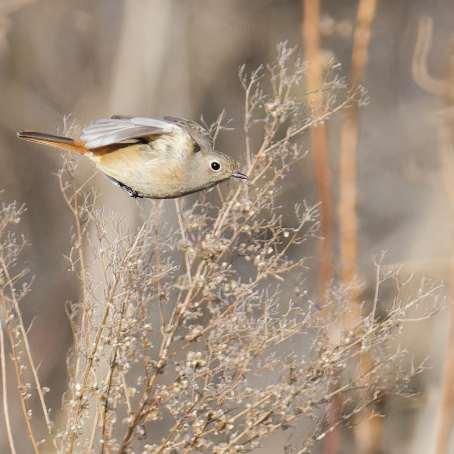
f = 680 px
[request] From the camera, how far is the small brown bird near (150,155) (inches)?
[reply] 15.9 inches.
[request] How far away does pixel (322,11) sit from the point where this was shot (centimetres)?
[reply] 44.4 centimetres.
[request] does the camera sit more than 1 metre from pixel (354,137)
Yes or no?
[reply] No.
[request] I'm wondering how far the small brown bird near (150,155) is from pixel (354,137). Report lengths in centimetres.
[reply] 13.8 centimetres.
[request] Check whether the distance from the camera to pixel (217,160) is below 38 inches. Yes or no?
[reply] Yes.
